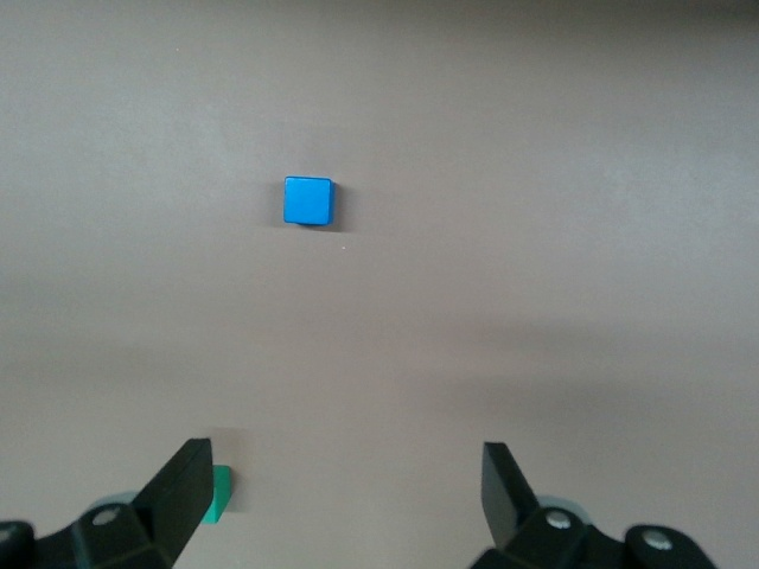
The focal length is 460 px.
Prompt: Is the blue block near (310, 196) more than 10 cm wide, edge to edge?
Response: No

